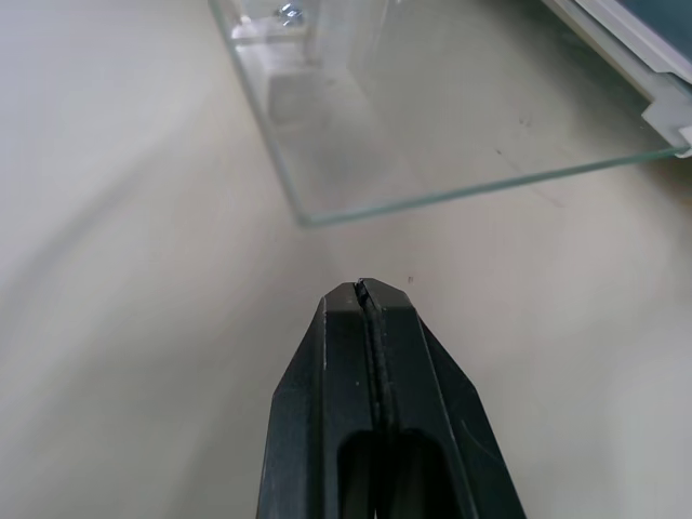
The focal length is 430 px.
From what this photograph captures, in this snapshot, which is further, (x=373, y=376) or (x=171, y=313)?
(x=171, y=313)

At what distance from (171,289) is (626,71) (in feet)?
0.58

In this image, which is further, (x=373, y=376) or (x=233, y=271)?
(x=233, y=271)

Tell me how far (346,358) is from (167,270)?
7.9 centimetres

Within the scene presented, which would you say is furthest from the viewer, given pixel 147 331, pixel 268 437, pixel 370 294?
pixel 147 331

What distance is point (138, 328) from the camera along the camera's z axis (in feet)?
0.38

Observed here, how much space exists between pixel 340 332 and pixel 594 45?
0.17 meters

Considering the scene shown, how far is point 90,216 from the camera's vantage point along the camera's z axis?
13.1 centimetres

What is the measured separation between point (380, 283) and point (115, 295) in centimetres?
7.6

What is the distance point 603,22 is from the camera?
0.16 meters

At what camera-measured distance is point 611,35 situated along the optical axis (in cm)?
16.0

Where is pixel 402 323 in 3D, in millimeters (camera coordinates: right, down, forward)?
(11, 11, 72)

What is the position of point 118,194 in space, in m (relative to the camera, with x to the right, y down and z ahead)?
(-0.072, -0.021, 0.137)

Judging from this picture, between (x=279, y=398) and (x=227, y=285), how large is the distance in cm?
6.5

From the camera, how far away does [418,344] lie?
6.9cm

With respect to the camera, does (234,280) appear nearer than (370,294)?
No

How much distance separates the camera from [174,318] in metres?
0.12

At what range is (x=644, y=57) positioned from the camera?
152mm

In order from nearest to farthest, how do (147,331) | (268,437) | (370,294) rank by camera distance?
(268,437), (370,294), (147,331)

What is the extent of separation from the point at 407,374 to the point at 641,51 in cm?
16.2

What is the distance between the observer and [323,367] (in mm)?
64

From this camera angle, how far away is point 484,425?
0.197 ft

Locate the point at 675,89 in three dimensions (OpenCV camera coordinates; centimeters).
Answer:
(11.7, -6.0, 14.8)
